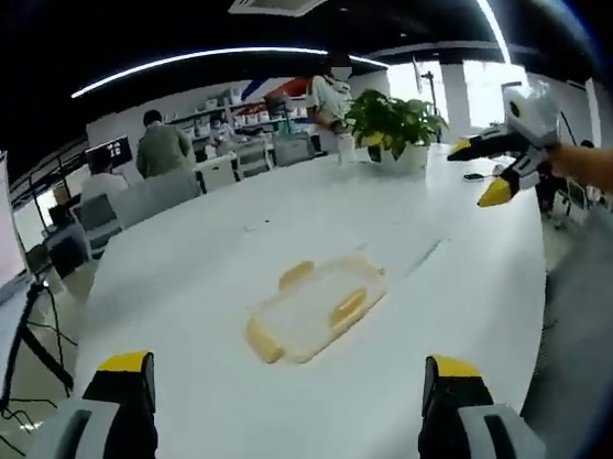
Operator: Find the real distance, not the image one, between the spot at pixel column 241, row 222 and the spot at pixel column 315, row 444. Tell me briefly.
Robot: I'd say 54.0cm.
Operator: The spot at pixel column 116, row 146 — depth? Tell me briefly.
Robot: I'd estimate 218.1cm.
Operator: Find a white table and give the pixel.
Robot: column 185, row 296
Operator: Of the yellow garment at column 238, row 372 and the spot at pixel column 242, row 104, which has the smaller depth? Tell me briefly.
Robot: There isn't a yellow garment in this view.
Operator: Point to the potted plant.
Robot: column 389, row 120
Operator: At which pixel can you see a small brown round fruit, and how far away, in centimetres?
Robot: I'd need a view that shows the small brown round fruit, and this one doesn't.
